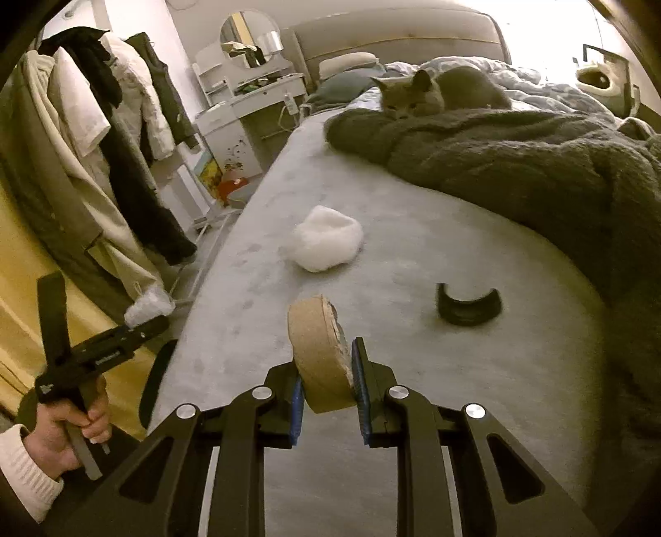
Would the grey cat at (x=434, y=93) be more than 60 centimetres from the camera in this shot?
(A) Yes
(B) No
(B) No
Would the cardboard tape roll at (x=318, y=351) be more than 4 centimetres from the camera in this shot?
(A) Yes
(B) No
(A) Yes
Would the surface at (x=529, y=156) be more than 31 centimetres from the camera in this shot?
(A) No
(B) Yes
(A) No
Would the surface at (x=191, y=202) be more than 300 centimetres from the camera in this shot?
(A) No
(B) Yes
(A) No
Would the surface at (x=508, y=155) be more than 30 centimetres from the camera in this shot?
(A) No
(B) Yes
(A) No
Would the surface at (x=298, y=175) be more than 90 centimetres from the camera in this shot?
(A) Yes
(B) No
(B) No
